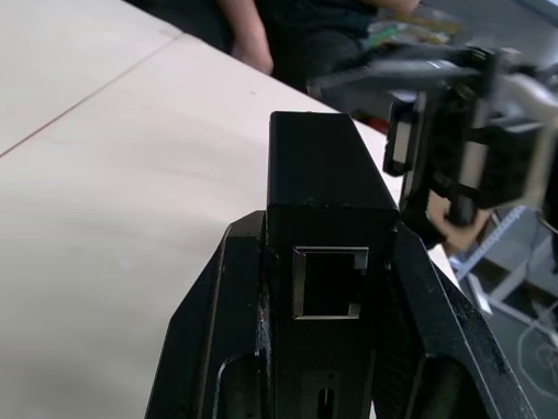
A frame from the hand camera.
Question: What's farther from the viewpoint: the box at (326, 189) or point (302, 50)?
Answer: point (302, 50)

